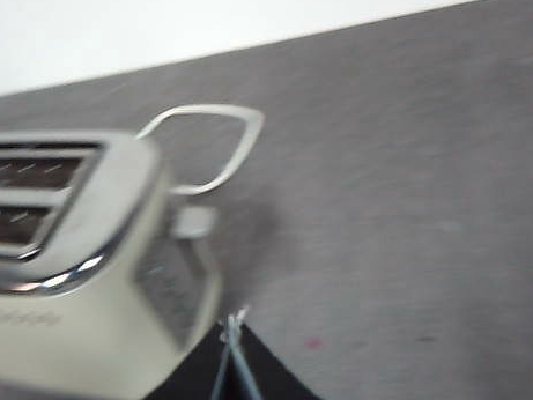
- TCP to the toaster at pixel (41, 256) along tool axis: 18.3 centimeters
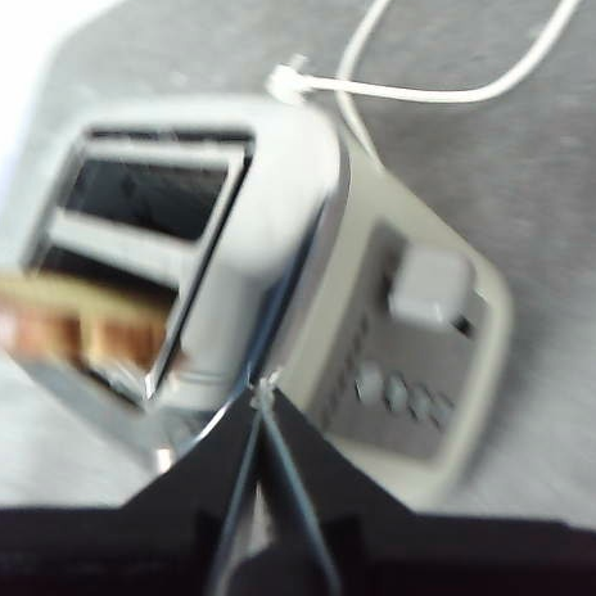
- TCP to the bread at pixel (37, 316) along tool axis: 7.8 centimeters
